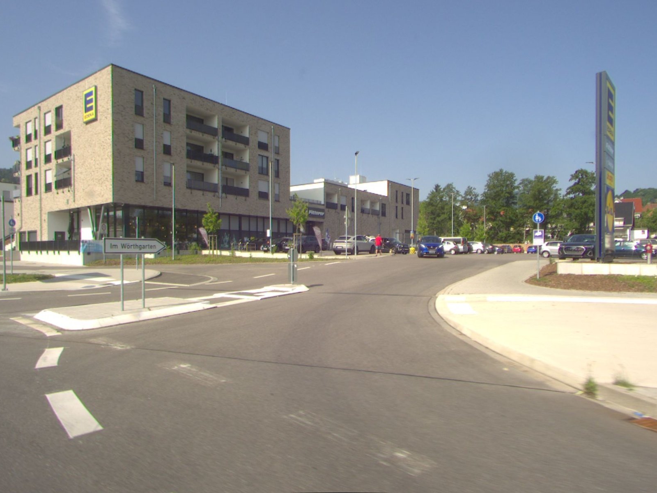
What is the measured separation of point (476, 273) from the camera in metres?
20.3

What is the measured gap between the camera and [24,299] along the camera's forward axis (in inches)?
584

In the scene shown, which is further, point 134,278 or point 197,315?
point 134,278

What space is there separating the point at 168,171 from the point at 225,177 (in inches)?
371

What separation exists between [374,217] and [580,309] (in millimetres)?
66074

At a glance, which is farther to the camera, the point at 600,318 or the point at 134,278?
the point at 134,278

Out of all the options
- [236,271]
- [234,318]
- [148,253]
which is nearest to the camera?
[234,318]

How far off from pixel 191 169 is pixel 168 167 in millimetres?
4915

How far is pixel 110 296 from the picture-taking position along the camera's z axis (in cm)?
1550

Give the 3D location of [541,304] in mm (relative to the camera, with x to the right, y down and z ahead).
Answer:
(5835, 1529, 10865)

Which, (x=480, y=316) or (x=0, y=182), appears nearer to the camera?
(x=480, y=316)

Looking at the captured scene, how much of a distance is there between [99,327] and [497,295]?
37.2 ft

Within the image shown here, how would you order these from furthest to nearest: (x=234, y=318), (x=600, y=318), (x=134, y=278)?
(x=134, y=278) → (x=234, y=318) → (x=600, y=318)

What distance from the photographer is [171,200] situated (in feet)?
139

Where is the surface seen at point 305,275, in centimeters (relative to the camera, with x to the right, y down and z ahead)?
(-126, 152, 2204)

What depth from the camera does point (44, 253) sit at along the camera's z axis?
38745 millimetres

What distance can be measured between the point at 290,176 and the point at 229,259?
24431 millimetres

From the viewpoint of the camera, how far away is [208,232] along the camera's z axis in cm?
4068

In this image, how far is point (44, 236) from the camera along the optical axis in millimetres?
47312

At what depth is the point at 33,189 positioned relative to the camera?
4958 centimetres

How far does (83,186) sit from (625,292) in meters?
45.0

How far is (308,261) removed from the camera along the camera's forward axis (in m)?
29.3

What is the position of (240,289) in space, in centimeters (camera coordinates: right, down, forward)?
(-377, 178, 1740)
